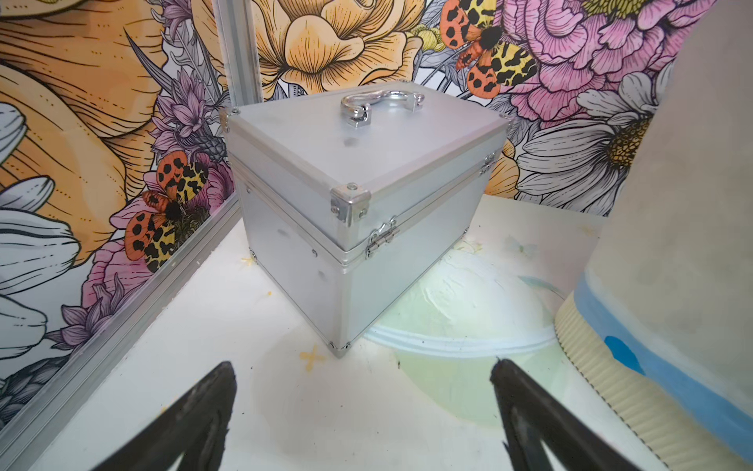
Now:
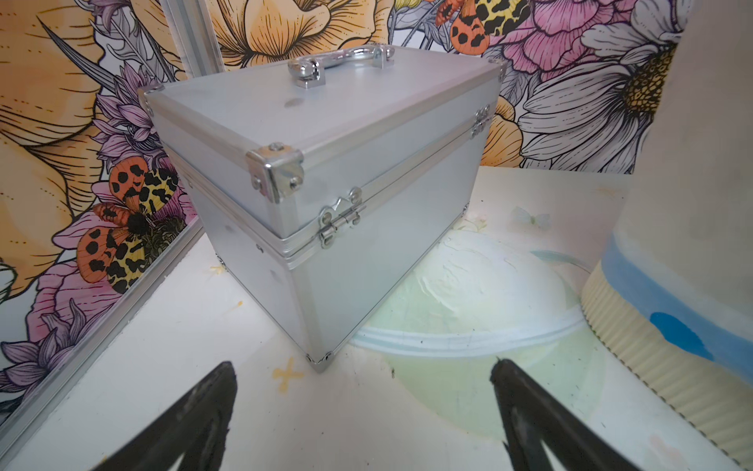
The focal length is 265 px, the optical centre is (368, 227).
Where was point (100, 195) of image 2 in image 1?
[149, 183]
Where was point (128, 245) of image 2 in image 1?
[164, 229]
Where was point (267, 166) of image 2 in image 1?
[349, 202]
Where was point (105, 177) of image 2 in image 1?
[154, 167]
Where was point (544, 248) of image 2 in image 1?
[528, 274]
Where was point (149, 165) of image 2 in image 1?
[188, 159]
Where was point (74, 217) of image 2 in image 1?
[128, 201]
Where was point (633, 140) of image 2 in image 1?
[613, 188]
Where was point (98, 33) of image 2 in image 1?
[165, 42]
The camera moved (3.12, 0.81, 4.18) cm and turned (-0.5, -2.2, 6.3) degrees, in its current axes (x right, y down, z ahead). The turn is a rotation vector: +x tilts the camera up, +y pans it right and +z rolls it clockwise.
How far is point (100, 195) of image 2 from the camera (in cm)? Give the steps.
Match in image 1: (149, 183)
Lens distortion: small
With the camera's turn undone = (149, 183) rotated by (0.5, 2.2, -6.3) degrees = (162, 205)
Disparity in x = 162 - 100 = 62 px
Pixels from centre = 162 - 368 = -206 px
Depth = (focal length · move right - pixels from centre · move ahead) / disparity = (265 · 3.12 - (-206) · 4.18) / 62 = (826.8 - (-861.08)) / 62 = 1687.88 / 62 = 27.2 cm
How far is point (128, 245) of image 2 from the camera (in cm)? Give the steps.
Match in image 1: (164, 229)
Lens distortion: small
With the camera's turn undone = (164, 229) rotated by (0.5, 2.2, -6.3) degrees = (181, 248)
Disparity in x = 181 - 128 = 53 px
Pixels from centre = 181 - 368 = -187 px
Depth = (focal length · move right - pixels from centre · move ahead) / disparity = (265 · 3.12 - (-187) · 4.18) / 53 = (826.8 - (-781.66)) / 53 = 1608.46 / 53 = 30.3 cm
